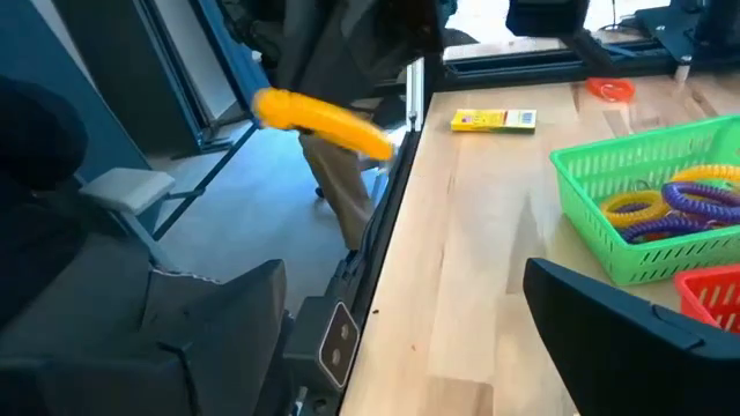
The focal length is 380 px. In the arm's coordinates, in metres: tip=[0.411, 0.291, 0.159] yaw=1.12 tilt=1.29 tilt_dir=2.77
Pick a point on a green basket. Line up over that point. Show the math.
Green basket: pixel (602, 168)
Where the gripper would land: below the image
Gap right in the image ≈ 0.151 m
Gap up in the image ≈ 0.194 m
Image right, in the arm's axes = (cos(yaw), sin(yaw)) = (cos(1.12), sin(1.12)) = (0.436, 0.900)
Image up, in the arm's axes = (-sin(yaw), cos(yaw)) = (-0.900, 0.436)
Move = gap right × image right + gap up × image up = 0.151 × (0.436, 0.900) + 0.194 × (-0.900, 0.436) = (-0.109, 0.220) m
Goal = tip + move = (0.411, 0.291) + (-0.109, 0.220) = (0.302, 0.511) m
Length of the move = √((-0.109)² + 0.220²) = 0.246 m
Lined up before moving (within 0.02 m)? 0.246 ≥ 0.02, so no
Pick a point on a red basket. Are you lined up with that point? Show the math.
Red basket: pixel (708, 287)
Where the gripper would land: below the image
Gap right in the image ≈ 0.146 m
Gap up in the image ≈ 0.061 m
Image right, in the arm's axes = (cos(yaw), sin(yaw)) = (cos(1.12), sin(1.12)) = (0.436, 0.900)
Image up, in the arm's axes = (-sin(yaw), cos(yaw)) = (-0.900, 0.436)
Move = gap right × image right + gap up × image up = 0.146 × (0.436, 0.900) + 0.061 × (-0.900, 0.436) = (0.009, 0.158) m
Goal = tip + move = (0.411, 0.291) + (0.009, 0.158) = (0.420, 0.449) m
Length of the move = √(0.009² + 0.158²) = 0.158 m
Lined up (within 0.02 m)? 0.158 ≥ 0.02, so no
